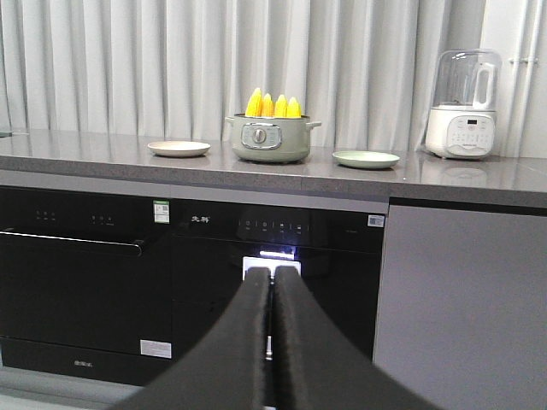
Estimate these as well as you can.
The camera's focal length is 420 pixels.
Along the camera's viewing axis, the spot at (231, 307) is 0.09m out.
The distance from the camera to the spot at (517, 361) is 1.14m.
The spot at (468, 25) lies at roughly 1.55m from the camera.
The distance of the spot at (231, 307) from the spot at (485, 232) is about 1.11m.
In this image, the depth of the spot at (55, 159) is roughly 1.20m.
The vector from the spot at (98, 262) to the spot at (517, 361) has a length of 1.19m.
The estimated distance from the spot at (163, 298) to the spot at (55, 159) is 0.50m.
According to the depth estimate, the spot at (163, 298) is 1.26m from the camera.
